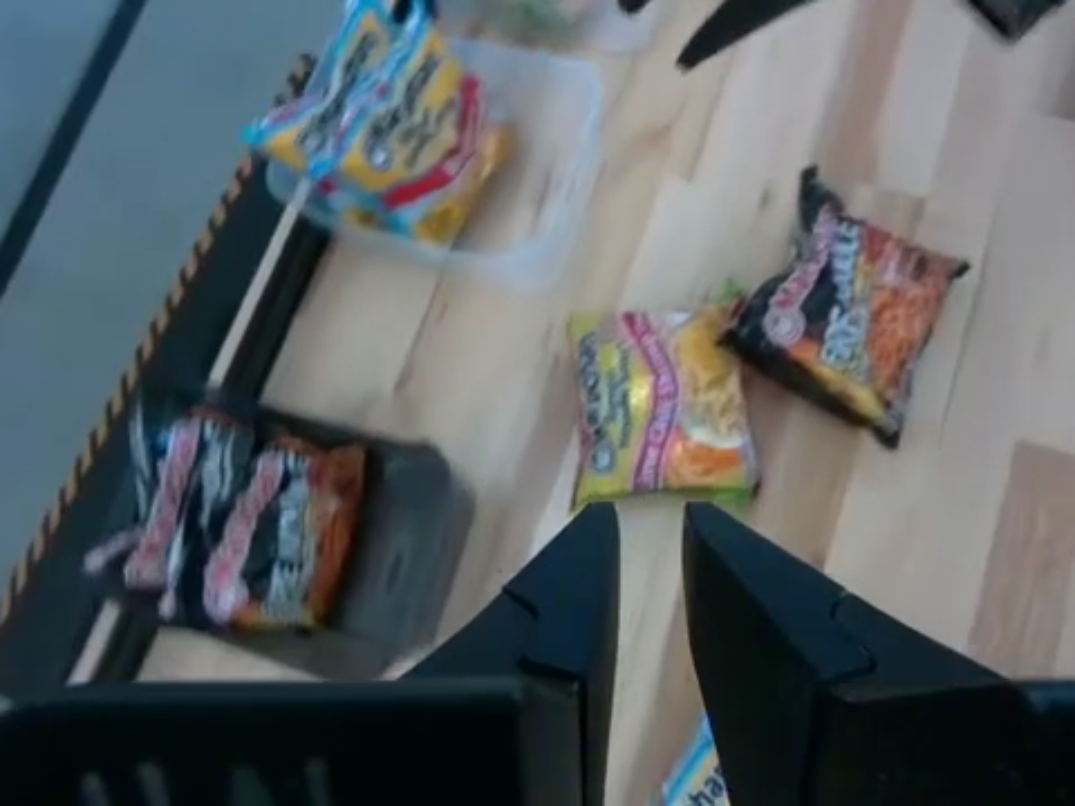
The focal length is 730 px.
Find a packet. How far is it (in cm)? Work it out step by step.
Position in the image: (834, 323)
Opposite edges: (800, 392), (892, 236)
Apparent span = sqrt((892 - 800)^2 + (392 - 236)^2) = 181 px
Real span: about 11.1 cm
Depth = focal length * real span / apparent span = 730 * 11.1 / 181 = 44.8 cm
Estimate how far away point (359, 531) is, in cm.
47.5
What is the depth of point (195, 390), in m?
0.438
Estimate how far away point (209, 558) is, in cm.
38.7
